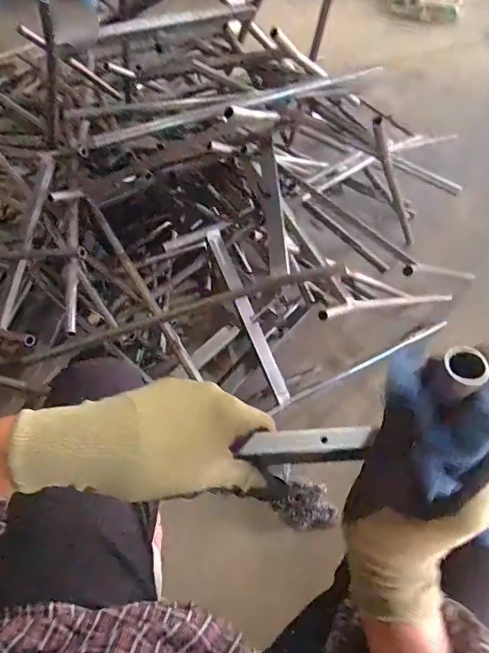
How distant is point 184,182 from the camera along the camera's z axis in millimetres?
1042

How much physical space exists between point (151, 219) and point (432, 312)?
783 millimetres

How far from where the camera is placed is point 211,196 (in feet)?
3.556

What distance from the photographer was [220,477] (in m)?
0.257

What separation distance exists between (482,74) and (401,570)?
230.2 centimetres

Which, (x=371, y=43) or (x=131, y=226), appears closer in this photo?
(x=131, y=226)

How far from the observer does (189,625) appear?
376mm

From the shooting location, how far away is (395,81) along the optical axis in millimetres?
1695

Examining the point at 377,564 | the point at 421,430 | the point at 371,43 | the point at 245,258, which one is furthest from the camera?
the point at 371,43

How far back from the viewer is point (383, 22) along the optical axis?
2.040 metres

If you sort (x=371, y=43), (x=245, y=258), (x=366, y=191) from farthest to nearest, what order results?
(x=371, y=43) > (x=366, y=191) > (x=245, y=258)

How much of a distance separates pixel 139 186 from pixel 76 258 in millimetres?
312

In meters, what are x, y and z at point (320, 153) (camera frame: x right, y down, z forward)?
(0.251, -0.575, 1.396)

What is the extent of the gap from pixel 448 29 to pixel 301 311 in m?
1.999

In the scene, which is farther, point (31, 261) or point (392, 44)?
point (392, 44)

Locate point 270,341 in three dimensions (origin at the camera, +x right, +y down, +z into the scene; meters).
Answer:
(0.060, 0.034, 0.946)

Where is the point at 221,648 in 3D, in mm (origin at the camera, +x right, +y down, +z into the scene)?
(-20, 288, 375)

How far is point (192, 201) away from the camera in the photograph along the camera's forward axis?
1.081m

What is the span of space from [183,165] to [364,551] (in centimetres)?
94.9

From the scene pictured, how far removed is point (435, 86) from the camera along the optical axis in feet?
5.951

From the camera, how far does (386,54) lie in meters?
1.761

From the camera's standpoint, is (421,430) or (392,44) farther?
(392,44)

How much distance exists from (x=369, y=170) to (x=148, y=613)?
1.224m
